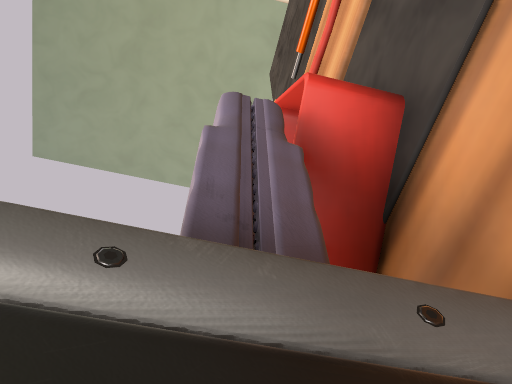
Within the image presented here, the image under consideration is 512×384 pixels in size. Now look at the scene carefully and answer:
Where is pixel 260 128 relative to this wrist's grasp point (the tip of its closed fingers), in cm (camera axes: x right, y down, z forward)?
(0.6, 0.6, -3.1)

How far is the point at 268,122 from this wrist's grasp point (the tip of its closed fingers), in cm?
2.7

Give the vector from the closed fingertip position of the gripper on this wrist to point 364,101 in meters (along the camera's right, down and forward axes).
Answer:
(0.052, -0.013, 0.023)

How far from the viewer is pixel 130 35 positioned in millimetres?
5657

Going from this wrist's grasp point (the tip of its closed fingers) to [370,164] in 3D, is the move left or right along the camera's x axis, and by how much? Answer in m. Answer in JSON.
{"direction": "right", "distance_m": 0.055}

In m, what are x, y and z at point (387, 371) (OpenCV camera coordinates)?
(0.017, 0.024, 0.062)

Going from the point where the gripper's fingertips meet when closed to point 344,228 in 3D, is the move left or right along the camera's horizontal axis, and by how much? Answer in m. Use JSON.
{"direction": "right", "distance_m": 0.043}

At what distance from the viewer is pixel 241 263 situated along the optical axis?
0.074 m

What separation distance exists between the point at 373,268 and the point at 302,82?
0.297 feet

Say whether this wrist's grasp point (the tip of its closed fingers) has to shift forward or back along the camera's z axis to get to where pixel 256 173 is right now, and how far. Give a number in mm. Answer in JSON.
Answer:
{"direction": "back", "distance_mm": 56}

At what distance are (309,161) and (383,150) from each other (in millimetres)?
34

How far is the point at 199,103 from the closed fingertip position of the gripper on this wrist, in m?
6.092

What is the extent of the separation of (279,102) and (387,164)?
8.9 cm

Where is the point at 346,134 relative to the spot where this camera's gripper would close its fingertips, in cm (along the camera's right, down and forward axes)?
(4.4, 0.1, 2.2)

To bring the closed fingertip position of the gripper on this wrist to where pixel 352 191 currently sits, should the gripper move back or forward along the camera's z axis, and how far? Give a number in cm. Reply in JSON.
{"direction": "forward", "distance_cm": 2.3}

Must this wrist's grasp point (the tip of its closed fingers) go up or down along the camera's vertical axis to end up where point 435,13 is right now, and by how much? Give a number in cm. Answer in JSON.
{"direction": "up", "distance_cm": 4.9}

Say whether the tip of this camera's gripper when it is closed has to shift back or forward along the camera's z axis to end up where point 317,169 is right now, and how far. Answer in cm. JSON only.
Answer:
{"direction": "forward", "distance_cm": 2.1}

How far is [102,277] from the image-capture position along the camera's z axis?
2.53 inches

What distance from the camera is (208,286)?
68 millimetres

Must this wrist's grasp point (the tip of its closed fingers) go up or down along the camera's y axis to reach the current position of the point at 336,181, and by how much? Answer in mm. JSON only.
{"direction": "down", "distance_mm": 22}
